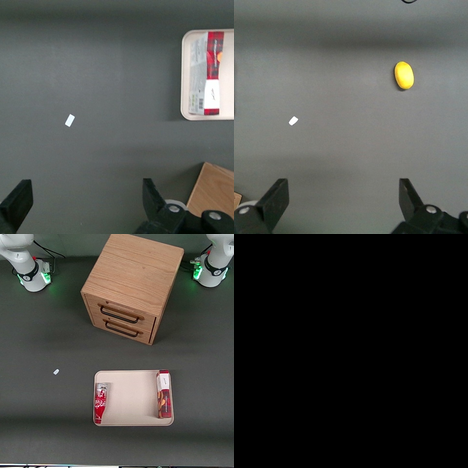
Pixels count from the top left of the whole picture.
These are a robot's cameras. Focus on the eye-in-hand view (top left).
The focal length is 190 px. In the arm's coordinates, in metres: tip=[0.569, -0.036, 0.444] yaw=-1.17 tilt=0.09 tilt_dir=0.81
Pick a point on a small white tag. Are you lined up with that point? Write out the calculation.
Small white tag: at (69, 121)
Going straight down, the gripper lands at: (100, 124)
Offset right in the picture: about -0.096 m
Offset up in the picture: about 0.012 m
Picture right, in the arm's axes = (cos(yaw), sin(yaw)) = (cos(-1.17), sin(-1.17)) = (0.390, -0.921)
Picture up, in the arm's axes = (-sin(yaw), cos(yaw)) = (0.921, 0.390)
Move = offset right * picture right + offset up * picture up = -0.096 * (0.390, -0.921) + 0.012 * (0.921, 0.390) = (-0.026, 0.093) m
Goal = tip + move = (0.569, -0.036) + (-0.026, 0.093) = (0.543, 0.057) m
Distance to move = sqrt((-0.026)^2 + 0.093^2) = 0.097 m
Lined up (within 0.02 m)? 0.097 >= 0.02, so no
